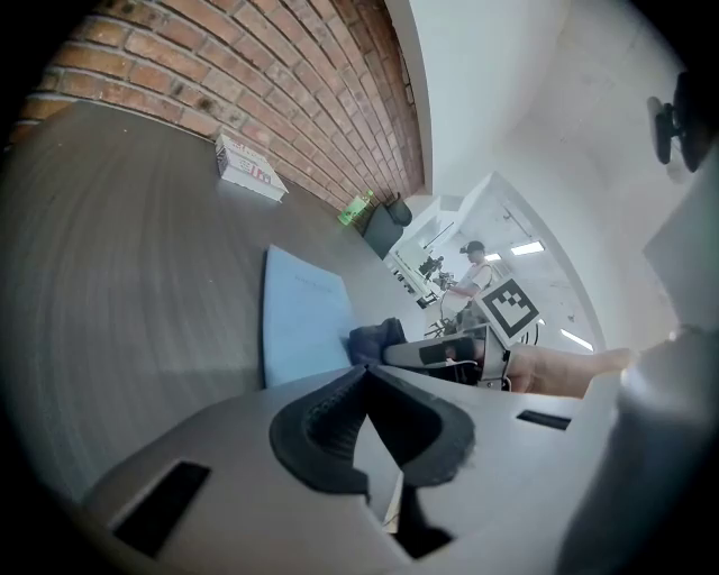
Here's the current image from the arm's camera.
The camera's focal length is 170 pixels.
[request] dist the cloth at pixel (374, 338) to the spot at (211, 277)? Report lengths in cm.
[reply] roughly 19.3 centimeters
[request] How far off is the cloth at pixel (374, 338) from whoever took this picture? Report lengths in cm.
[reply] roughly 20.2 centimeters
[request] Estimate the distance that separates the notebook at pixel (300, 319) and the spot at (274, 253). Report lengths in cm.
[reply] roughly 11.1 centimeters
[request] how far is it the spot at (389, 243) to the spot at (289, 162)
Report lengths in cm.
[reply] roughly 104.9 centimeters
